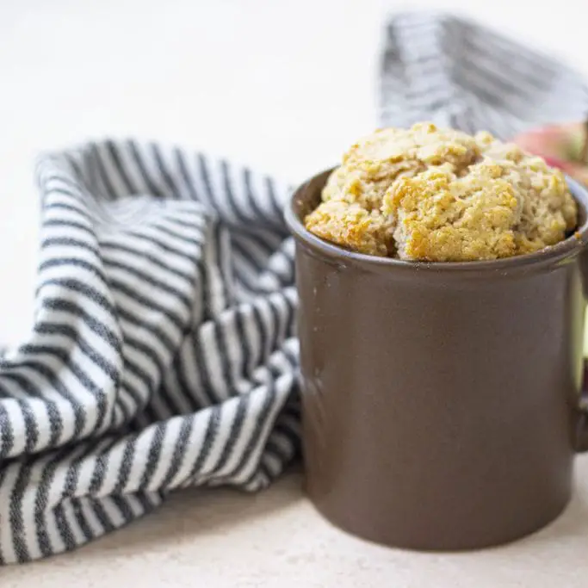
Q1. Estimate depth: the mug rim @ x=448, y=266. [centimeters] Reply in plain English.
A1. The mug rim @ x=448, y=266 sits 48.5cm from the camera.

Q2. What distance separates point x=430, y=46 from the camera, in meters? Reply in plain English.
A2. Point x=430, y=46 lies at roughly 0.720m from the camera.

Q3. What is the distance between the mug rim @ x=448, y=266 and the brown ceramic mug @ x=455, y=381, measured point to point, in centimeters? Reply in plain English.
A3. The mug rim @ x=448, y=266 and the brown ceramic mug @ x=455, y=381 sit about 3.7cm from each other.

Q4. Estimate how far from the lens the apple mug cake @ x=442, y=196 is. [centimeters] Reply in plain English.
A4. Along the camera's viewing axis, the apple mug cake @ x=442, y=196 is 49.2cm out.

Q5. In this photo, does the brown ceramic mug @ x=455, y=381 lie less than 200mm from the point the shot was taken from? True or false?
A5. false

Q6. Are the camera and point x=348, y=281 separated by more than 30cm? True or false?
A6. true

